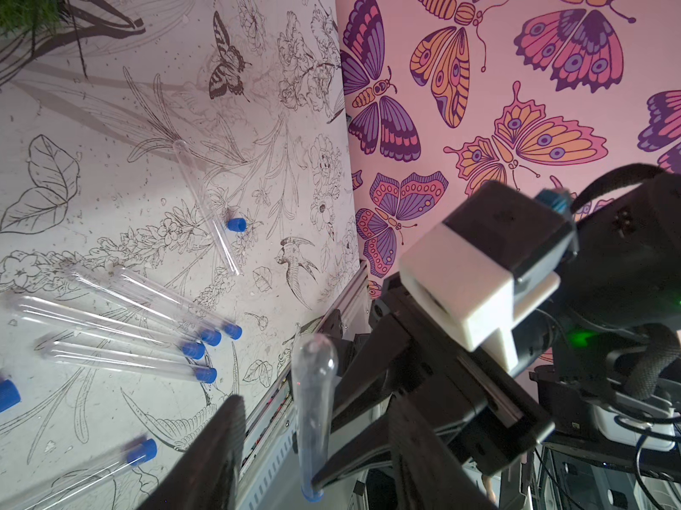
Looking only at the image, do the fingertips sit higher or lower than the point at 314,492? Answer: Higher.
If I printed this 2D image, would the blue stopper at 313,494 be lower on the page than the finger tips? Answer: Yes.
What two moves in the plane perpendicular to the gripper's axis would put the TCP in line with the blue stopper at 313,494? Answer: 0.1in to the left, 3.2in down.
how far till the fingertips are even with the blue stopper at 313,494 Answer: Approx. 0.6in.
